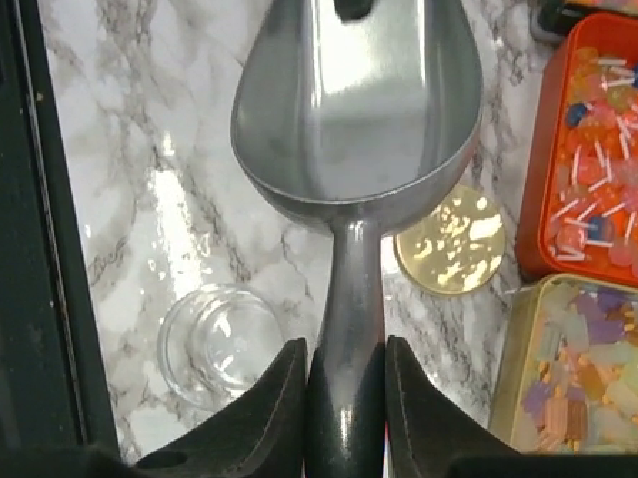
In this image, the depth of the surface at column 538, row 393 is roughly 382 millimetres.
The surface at column 510, row 159 sits 428 millimetres from the camera.
The depth of the surface at column 446, row 377 is 405 millimetres.
